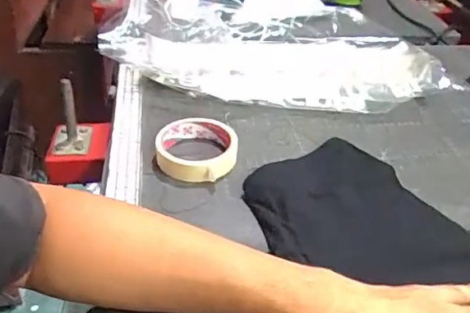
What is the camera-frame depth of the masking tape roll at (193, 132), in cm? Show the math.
Edge pixels: (154, 150), (238, 150)
Physical size across the line of sight ≈ 9.5 cm
Apparent size = 238 − 154 = 84 px
Focal length ≈ 470 px
Distance from the camera = focal length × physical size ÷ apparent size = 470 × 9.5 ÷ 84 = 53.2 cm
